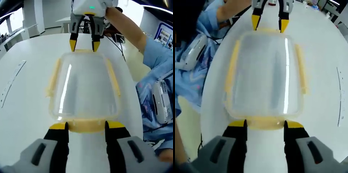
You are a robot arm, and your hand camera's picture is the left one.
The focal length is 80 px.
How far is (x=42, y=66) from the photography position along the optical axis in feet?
0.996

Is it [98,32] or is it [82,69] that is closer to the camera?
[98,32]

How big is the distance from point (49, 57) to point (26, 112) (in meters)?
0.288

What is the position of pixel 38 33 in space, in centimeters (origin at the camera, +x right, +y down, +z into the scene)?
(-242.1, -268.1, 254.6)

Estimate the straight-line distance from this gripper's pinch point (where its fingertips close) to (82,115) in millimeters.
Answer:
59

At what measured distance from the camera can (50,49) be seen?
392 millimetres

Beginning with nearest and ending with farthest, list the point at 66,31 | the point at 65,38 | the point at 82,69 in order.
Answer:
the point at 82,69 → the point at 65,38 → the point at 66,31

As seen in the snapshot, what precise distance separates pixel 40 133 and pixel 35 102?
102 millimetres

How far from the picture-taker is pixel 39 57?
0.341m

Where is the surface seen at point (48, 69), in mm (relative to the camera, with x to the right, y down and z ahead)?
(-164, -72, 291)

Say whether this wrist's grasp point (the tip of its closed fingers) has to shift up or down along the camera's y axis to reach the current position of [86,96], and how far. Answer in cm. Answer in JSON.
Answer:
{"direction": "up", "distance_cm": 2.2}

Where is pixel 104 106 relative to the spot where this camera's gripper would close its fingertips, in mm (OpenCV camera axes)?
(53, 3, 71)

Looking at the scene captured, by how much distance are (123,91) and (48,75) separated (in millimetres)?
296

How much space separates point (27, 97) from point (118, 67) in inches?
15.93

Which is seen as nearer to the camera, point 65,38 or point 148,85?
point 148,85

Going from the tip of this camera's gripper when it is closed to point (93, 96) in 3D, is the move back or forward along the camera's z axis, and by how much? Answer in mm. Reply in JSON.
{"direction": "forward", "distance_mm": 84}

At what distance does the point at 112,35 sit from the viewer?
1275 mm

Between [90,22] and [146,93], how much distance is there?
339 millimetres

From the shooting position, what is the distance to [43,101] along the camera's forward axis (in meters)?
0.214

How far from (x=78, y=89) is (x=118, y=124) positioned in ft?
0.504

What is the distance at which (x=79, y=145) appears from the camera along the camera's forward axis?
0.508 feet

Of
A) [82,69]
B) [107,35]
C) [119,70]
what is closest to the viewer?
[82,69]

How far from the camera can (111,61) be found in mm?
348

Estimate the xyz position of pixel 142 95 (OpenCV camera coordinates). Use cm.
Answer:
(24.7, 3.8, 27.1)

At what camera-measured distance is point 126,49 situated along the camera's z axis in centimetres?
204.2

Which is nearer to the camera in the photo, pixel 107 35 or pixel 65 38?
pixel 65 38

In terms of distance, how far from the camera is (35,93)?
226mm
